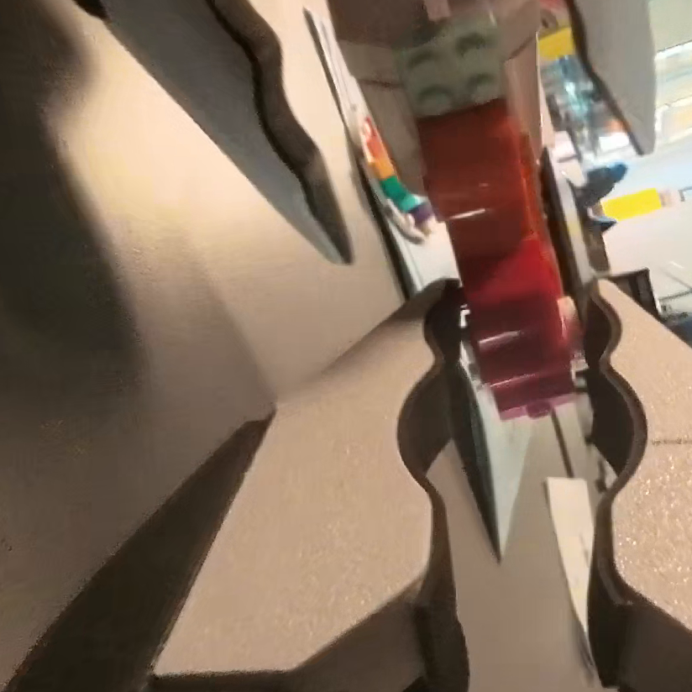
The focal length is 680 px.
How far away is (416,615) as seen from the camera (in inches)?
2.78

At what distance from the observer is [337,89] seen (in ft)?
0.907

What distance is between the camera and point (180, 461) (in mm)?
144

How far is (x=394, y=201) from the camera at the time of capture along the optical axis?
0.283m

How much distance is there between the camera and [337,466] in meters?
0.090

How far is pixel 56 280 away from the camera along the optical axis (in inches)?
5.18

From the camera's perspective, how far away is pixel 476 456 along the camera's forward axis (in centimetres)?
31.7

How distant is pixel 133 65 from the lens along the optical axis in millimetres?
166

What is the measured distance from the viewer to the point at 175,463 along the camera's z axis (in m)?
0.143
